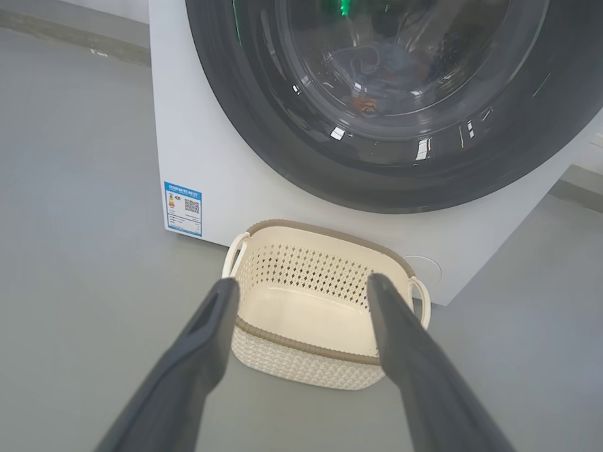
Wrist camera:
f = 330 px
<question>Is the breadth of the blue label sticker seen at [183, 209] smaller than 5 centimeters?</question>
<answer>no</answer>
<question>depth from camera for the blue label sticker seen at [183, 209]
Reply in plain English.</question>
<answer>As far as I can tell, the blue label sticker seen at [183, 209] is 57.8 centimeters from the camera.</answer>
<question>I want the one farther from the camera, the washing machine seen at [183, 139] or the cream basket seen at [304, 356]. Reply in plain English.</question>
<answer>Of the washing machine seen at [183, 139] and the cream basket seen at [304, 356], the more distant from the viewpoint is the washing machine.</answer>
